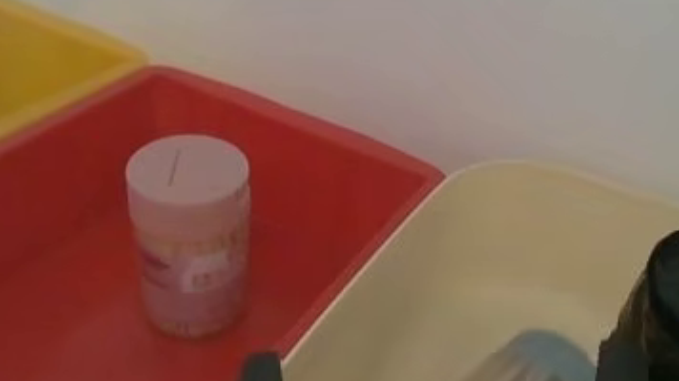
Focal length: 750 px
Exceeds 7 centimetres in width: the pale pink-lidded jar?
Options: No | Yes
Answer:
No
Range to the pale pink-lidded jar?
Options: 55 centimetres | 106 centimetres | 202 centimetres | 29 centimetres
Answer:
29 centimetres
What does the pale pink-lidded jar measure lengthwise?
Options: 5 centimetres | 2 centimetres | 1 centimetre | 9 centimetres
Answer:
9 centimetres
